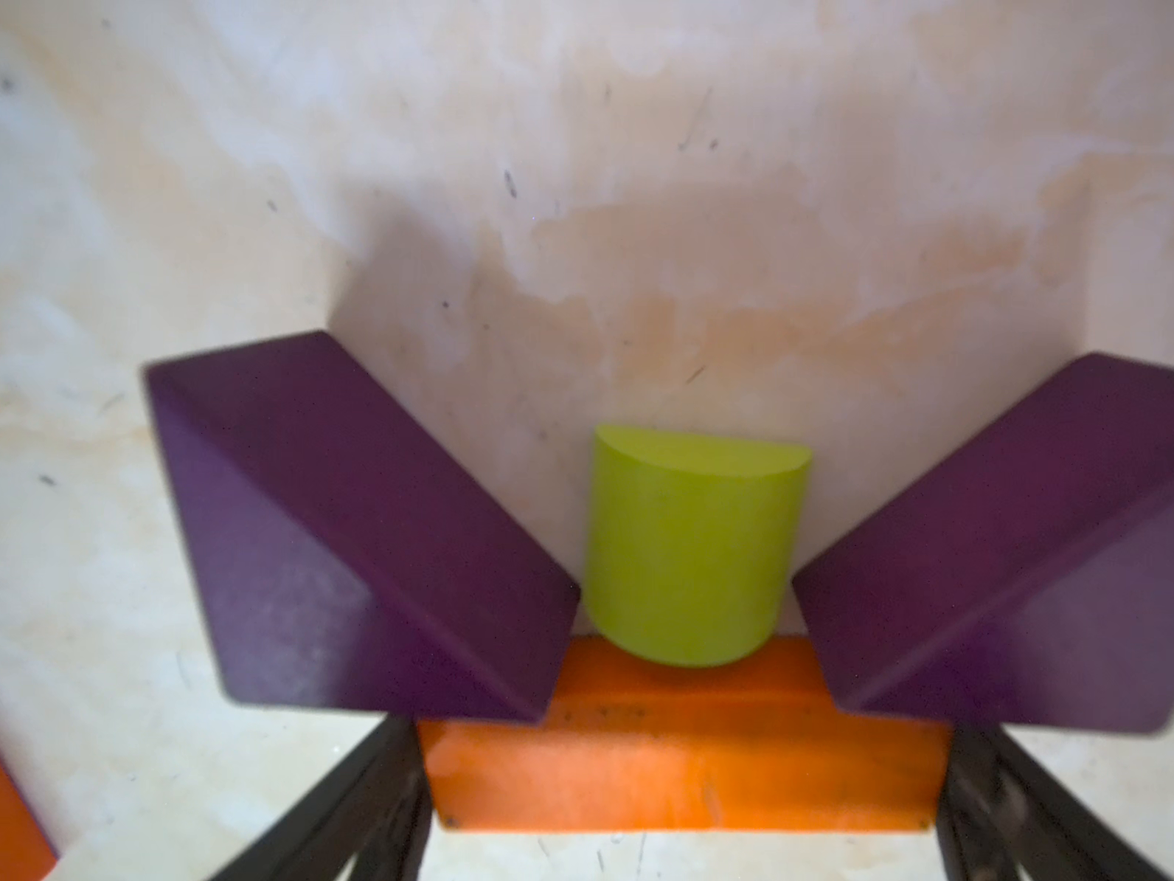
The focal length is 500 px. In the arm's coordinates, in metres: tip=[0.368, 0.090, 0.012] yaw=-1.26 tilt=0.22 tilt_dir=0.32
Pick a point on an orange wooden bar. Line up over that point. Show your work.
Orange wooden bar: at (679, 767)
Spot straight below the gripper: (662, 721)
Error right in the picture ≈ 0.002 m
Error up in the picture ≈ 0.004 m
Picture right, in the arm's axes = (cos(yaw), sin(yaw)) = (cos(-1.26), sin(-1.26)) = (0.306, -0.952)
Picture up, in the arm's axes = (-sin(yaw), cos(yaw)) = (0.952, 0.306)
Move = error right · picture right + error up · picture up = 0.002 · (0.306, -0.952) + 0.004 · (0.952, 0.306) = (0.004, -0.001) m
Target = tip + move = (0.368, 0.090) + (0.004, -0.001) = (0.372, 0.089) m
Distance to move = √(0.004² + (-0.001)²) = 0.004 m
Already lined up (within 0.02 m)? 0.004 < 0.02, so yes
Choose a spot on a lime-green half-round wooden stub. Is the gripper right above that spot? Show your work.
Lime-green half-round wooden stub: at (685, 543)
Spot straight below the gripper: (662, 721)
Error right in the picture ≈ 0.003 m
Error up in the picture ≈ 0.041 m
Picture right, in the arm's axes = (cos(yaw), sin(yaw)) = (cos(-1.26), sin(-1.26)) = (0.306, -0.952)
Picture up, in the arm's axes = (-sin(yaw), cos(yaw)) = (0.952, 0.306)
Move = error right · picture right + error up · picture up = 0.003 · (0.306, -0.952) + 0.041 · (0.952, 0.306) = (0.040, 0.010) m
Target = tip + move = (0.368, 0.090) + (0.040, 0.010) = (0.408, 0.100) m
Distance to move = √(0.040² + 0.010²) = 0.041 m
Lined up (within 0.02 m)? 0.041 ≥ 0.02, so no
